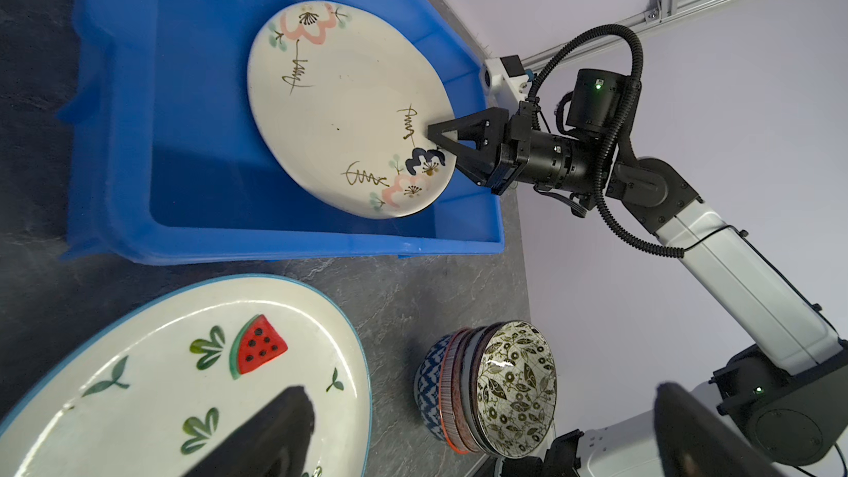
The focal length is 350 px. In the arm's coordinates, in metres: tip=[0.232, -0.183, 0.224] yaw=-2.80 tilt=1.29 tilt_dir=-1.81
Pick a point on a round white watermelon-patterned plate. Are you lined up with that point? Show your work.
Round white watermelon-patterned plate: pixel (114, 426)
Going straight down, the gripper lands at: (130, 407)
Error right in the picture ≈ -0.004 m
Error up in the picture ≈ -0.007 m
Picture right, in the arm's axes = (cos(yaw), sin(yaw)) = (cos(-2.80), sin(-2.80)) = (-0.942, -0.335)
Picture up, in the arm's axes = (-sin(yaw), cos(yaw)) = (0.335, -0.942)
Move = error right × picture right + error up × picture up = -0.004 × (-0.942, -0.335) + (-0.007) × (0.335, -0.942) = (0.001, 0.008) m
Goal = tip + move = (0.232, -0.183) + (0.001, 0.008) = (0.233, -0.175) m
Distance to move = √(0.001² + 0.008²) = 0.008 m
Lined up (within 0.02 m)? 0.008 < 0.02, so yes
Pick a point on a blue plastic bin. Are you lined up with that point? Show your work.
Blue plastic bin: pixel (183, 191)
Going straight down, the gripper lands at: (130, 407)
Error right in the picture ≈ -0.008 m, after correcting for the viewing angle (in raw pixels, the point is right of the landing spot)
Error up in the picture ≈ 0.112 m
Picture right, in the arm's axes = (cos(yaw), sin(yaw)) = (cos(-2.80), sin(-2.80)) = (-0.942, -0.335)
Picture up, in the arm's axes = (-sin(yaw), cos(yaw)) = (0.335, -0.942)
Move = error right × picture right + error up × picture up = -0.008 × (-0.942, -0.335) + 0.112 × (0.335, -0.942) = (0.045, -0.103) m
Goal = tip + move = (0.232, -0.183) + (0.045, -0.103) = (0.277, -0.286) m
Distance to move = √(0.045² + (-0.103)²) = 0.112 m
Lined up (within 0.02 m)? 0.112 ≥ 0.02, so no
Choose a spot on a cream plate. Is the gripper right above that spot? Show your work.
Cream plate: pixel (347, 92)
Going straight down, the gripper lands at: (130, 407)
Error right in the picture ≈ 0.074 m
Error up in the picture ≈ 0.247 m
Picture right, in the arm's axes = (cos(yaw), sin(yaw)) = (cos(-2.80), sin(-2.80)) = (-0.942, -0.335)
Picture up, in the arm's axes = (-sin(yaw), cos(yaw)) = (0.335, -0.942)
Move = error right × picture right + error up × picture up = 0.074 × (-0.942, -0.335) + 0.247 × (0.335, -0.942) = (0.013, -0.257) m
Goal = tip + move = (0.232, -0.183) + (0.013, -0.257) = (0.245, -0.440) m
Distance to move = √(0.013² + (-0.257)²) = 0.257 m
Lined up (within 0.02 m)? 0.257 ≥ 0.02, so no
